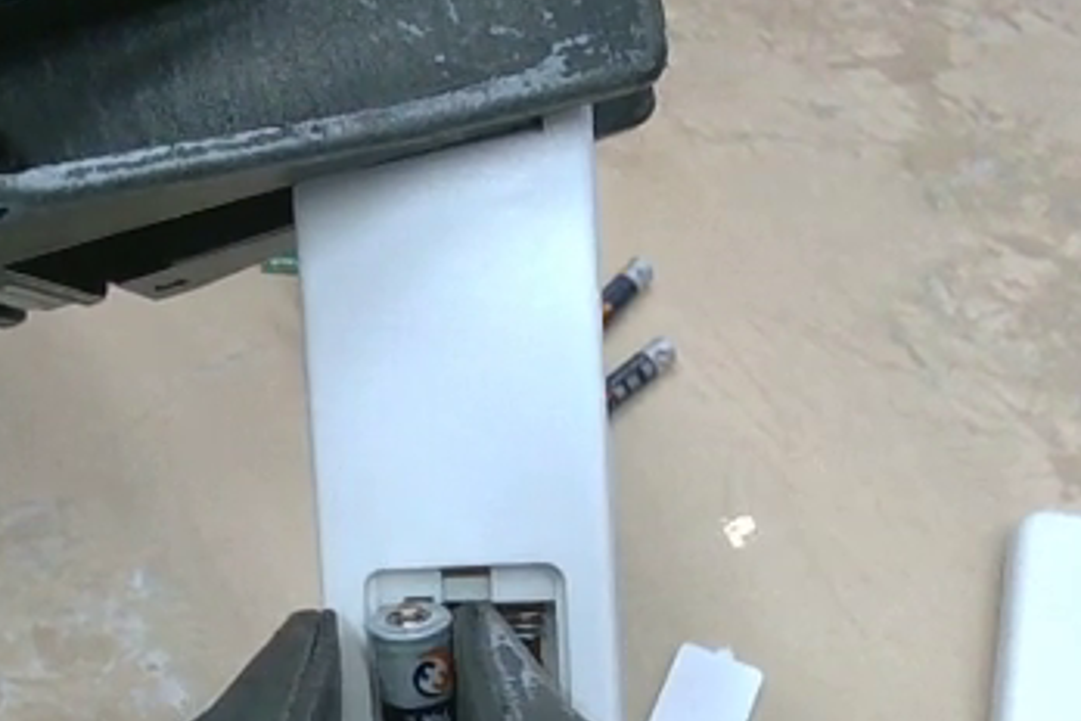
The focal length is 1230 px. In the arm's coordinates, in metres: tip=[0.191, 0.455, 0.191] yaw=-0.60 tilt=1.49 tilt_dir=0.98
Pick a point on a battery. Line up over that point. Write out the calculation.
Battery: pixel (411, 635)
Where the gripper would land: (392, 638)
Error right in the image ≈ 0.003 m
Error up in the image ≈ -0.005 m
Image right, in the arm's axes = (cos(yaw), sin(yaw)) = (cos(-0.60), sin(-0.60)) = (0.825, -0.565)
Image up, in the arm's axes = (-sin(yaw), cos(yaw)) = (0.565, 0.825)
Move = error right * image right + error up * image up = 0.003 * (0.825, -0.565) + (-0.005) * (0.565, 0.825) = (0.000, -0.006) m
Goal = tip + move = (0.191, 0.455) + (0.000, -0.006) = (0.191, 0.449) m
Distance to move = sqrt(0.000^2 + (-0.006)^2) = 0.006 m
Lined up before the move (within 0.02 m)? 0.006 < 0.02, so yes
